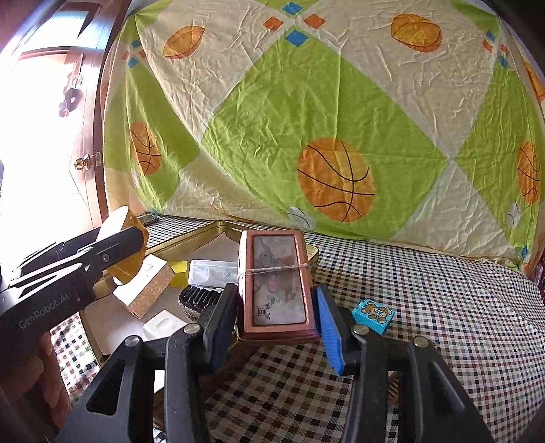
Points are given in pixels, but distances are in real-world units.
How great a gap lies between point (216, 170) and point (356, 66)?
1.248ft

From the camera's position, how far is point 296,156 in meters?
0.379

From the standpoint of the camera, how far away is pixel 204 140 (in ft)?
1.414

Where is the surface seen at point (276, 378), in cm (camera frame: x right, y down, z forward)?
(0.1, 12.7, 15.3)

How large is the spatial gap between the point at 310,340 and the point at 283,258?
0.050 metres

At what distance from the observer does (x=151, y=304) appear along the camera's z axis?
0.675ft

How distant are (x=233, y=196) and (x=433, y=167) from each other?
0.438 metres

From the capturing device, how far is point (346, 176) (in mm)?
364

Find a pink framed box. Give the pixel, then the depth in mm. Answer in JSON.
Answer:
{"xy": [277, 285], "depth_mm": 113}

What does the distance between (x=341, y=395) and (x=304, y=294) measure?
0.379 feet

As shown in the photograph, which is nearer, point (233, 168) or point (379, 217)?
point (379, 217)

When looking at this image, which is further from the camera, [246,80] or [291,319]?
[246,80]

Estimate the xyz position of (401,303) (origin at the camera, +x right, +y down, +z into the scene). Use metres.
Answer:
(0.176, 0.095, 0.243)

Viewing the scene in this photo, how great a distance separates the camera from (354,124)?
12.76 inches

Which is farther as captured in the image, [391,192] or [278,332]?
[391,192]

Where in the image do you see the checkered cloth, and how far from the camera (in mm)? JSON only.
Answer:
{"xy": [442, 307], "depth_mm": 219}

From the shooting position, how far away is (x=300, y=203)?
0.413m

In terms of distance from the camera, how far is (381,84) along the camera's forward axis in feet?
0.912

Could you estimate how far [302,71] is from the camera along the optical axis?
31.0 cm
